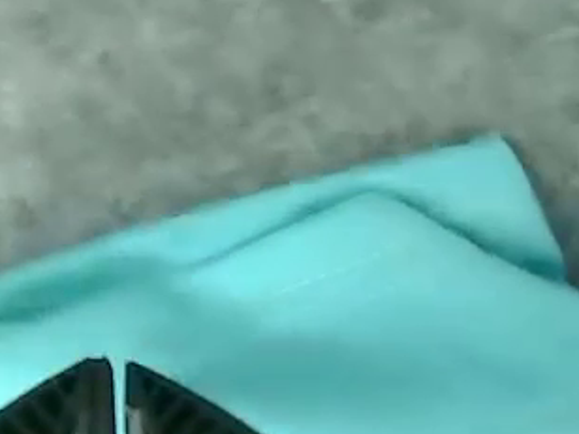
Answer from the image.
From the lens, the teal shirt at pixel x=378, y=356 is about 0.15 m away.
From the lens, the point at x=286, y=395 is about 0.15 m away.
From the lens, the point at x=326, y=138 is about 0.14 m away.
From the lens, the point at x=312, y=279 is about 0.15 m away.
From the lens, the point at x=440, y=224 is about 0.15 m away.
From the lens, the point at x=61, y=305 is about 0.14 m away.
